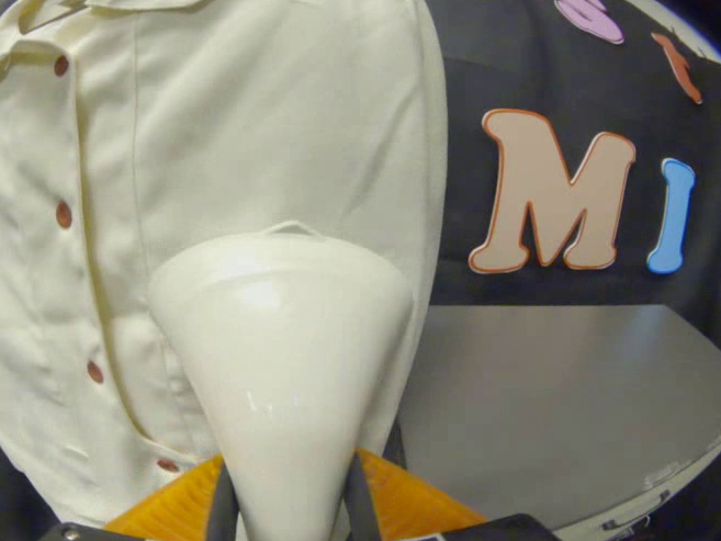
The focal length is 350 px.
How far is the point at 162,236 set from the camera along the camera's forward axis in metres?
0.141

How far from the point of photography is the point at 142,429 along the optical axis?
168mm

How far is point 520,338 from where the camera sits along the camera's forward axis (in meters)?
0.373

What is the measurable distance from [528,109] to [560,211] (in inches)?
7.65

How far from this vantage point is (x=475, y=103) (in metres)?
0.445

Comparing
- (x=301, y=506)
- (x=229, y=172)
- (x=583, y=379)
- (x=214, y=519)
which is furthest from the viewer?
(x=583, y=379)

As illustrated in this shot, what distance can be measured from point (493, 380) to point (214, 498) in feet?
0.982

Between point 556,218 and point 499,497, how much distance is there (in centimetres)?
48.5

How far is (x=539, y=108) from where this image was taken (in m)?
0.447

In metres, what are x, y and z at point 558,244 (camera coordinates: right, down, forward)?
(0.343, -0.059, 0.539)

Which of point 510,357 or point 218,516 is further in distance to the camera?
point 510,357

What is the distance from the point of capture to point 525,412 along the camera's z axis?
0.285 m

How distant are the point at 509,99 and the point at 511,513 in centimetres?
57.4

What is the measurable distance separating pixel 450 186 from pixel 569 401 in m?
0.362

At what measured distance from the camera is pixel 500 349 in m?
0.354

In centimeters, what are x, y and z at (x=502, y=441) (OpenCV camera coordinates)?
(13.1, 16.3, 25.5)

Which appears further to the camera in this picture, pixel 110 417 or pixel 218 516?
pixel 110 417

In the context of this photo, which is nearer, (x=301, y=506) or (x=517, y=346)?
(x=301, y=506)

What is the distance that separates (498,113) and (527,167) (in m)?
0.102

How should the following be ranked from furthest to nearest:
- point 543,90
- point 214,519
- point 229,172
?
point 543,90 → point 229,172 → point 214,519

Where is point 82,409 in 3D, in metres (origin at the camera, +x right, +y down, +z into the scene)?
(-0.177, 0.102, 0.159)

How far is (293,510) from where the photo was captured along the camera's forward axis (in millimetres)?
92

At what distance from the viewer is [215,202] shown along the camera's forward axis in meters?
0.141
